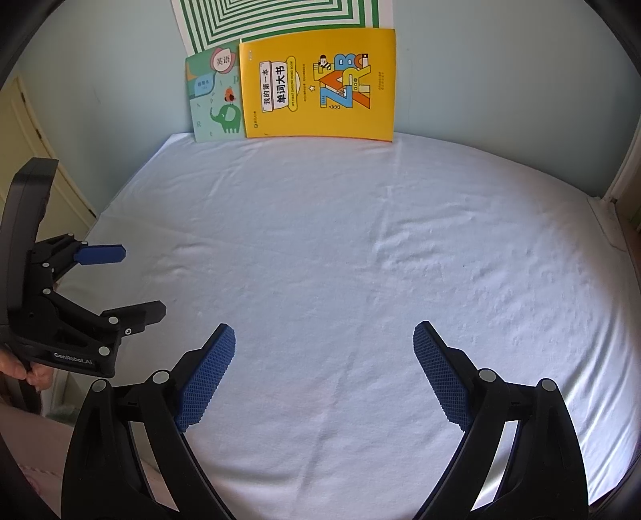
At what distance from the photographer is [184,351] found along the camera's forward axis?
9.82 inches

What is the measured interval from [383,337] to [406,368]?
4.0cm

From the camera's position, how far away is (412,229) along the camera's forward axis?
0.31 m

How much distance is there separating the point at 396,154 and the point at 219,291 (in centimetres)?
36.6

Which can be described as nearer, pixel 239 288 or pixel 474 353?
pixel 474 353

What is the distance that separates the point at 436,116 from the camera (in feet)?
1.32

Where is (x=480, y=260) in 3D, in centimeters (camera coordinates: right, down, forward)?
(20.0, -0.2, 27.4)

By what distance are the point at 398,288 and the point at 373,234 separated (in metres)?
0.08

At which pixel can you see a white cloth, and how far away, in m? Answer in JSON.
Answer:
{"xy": [360, 260], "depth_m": 0.292}

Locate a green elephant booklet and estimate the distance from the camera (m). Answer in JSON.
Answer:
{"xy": [214, 100], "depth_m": 0.458}

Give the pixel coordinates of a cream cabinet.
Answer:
(24, 137)

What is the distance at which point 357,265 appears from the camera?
0.29 m

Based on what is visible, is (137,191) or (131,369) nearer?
(131,369)

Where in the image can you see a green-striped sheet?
(277, 20)

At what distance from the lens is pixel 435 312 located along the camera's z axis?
0.25 m

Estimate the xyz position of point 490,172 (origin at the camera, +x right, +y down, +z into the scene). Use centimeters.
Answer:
(31.3, -16.9, 36.9)

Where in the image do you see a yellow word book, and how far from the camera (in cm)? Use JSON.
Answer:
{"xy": [318, 83], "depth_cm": 38.9}

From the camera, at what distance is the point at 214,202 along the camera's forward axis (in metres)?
0.39

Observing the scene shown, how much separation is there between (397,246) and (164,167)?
0.58 metres

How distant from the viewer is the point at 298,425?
0.20 metres

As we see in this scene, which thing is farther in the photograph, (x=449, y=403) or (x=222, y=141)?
(x=222, y=141)

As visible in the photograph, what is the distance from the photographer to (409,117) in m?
0.42
